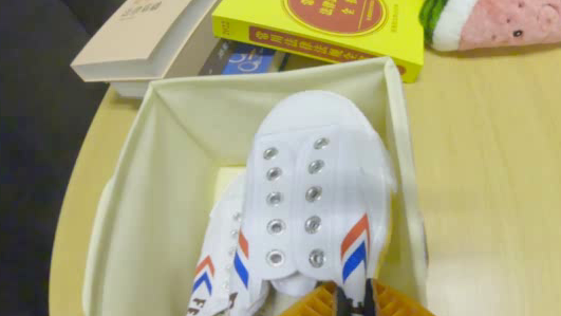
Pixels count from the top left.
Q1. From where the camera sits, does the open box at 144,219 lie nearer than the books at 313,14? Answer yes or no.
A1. Yes

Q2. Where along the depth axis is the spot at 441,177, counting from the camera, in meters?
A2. Approximately 0.311 meters

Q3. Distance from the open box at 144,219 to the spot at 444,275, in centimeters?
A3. Approximately 25.2 centimeters

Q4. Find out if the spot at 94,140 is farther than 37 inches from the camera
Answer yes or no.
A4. No

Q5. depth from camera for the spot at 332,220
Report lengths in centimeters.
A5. Approximately 14.9 centimeters

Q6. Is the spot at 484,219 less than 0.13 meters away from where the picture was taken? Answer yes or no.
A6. No

